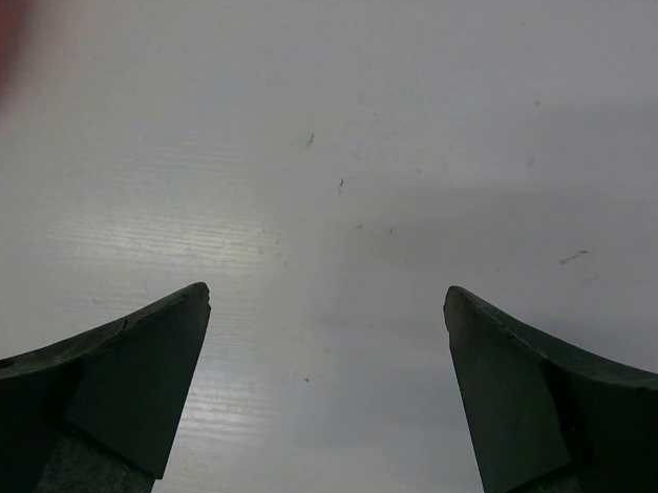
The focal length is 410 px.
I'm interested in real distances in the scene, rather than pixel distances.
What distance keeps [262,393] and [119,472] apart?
0.164 m

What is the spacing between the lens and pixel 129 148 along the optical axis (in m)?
0.276

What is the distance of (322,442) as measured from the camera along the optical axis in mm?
246

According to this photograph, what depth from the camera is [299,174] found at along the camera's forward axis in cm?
26.5

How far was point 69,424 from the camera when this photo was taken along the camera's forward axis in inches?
3.01

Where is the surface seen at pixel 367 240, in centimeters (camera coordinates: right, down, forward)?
(2.4, -0.4, 25.7)

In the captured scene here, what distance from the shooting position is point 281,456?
0.247 meters

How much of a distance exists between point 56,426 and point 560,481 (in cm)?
9.0

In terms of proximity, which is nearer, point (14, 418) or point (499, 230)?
point (14, 418)

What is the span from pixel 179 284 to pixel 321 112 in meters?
0.143

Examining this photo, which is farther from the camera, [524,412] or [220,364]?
[220,364]

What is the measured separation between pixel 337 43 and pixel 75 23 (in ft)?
0.608

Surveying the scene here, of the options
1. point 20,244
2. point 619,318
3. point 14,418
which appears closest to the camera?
point 14,418

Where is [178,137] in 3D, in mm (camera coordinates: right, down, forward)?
(-99, -72, 274)

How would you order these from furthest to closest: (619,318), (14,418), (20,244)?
1. (20,244)
2. (619,318)
3. (14,418)

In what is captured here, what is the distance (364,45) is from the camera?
271mm

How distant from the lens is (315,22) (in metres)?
0.276

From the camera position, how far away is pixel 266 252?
0.857 ft

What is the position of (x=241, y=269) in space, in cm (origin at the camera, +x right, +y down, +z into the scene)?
(-5.5, 1.4, 26.2)

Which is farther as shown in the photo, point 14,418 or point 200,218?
point 200,218

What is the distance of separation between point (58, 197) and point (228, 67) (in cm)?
14.3

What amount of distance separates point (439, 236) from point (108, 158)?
0.223 metres

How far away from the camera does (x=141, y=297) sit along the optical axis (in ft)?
0.868
